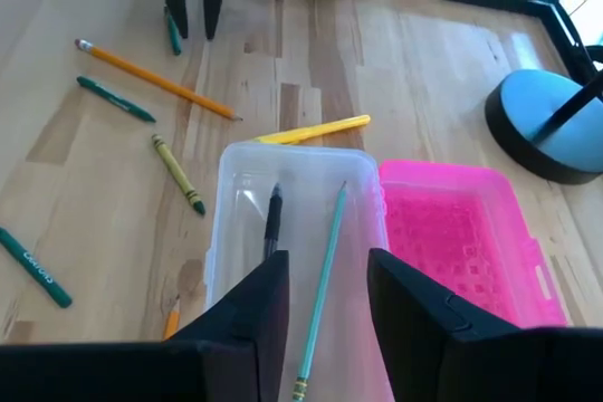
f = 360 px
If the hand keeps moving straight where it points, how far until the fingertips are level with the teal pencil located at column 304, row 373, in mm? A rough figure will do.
That'd be 98 millimeters.
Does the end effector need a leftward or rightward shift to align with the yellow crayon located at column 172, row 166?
The yellow crayon located at column 172, row 166? left.
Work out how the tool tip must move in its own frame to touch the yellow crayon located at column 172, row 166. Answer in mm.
Measured from the fingertips in gripper coordinates, the yellow crayon located at column 172, row 166 lies 114 millimeters left, 25 millimeters down and 203 millimeters forward.
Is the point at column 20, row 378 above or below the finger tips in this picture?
The point at column 20, row 378 appears below the finger tips in the picture.
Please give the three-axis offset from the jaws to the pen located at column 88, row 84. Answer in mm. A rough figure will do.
I'd say 202 millimeters left, 41 millimeters up and 255 millimeters forward.
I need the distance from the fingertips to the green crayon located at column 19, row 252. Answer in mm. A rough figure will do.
Roughly 252 millimeters.
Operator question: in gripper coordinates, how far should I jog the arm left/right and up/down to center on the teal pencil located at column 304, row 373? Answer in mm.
To line the gripper up with the teal pencil located at column 304, row 373 in its own frame, it should move 3 millimeters left and 146 millimeters down.
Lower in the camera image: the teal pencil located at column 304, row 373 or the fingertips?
In the camera image, the teal pencil located at column 304, row 373 appears lower than the fingertips.
